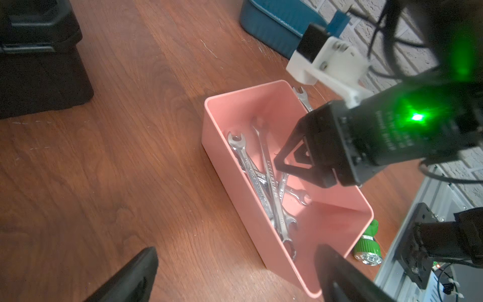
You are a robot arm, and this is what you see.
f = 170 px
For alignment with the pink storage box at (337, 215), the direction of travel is right.
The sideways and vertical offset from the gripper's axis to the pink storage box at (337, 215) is 15.7 centimeters to the right and 11.6 centimeters down.
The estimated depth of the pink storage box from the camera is 26.7 centimeters.
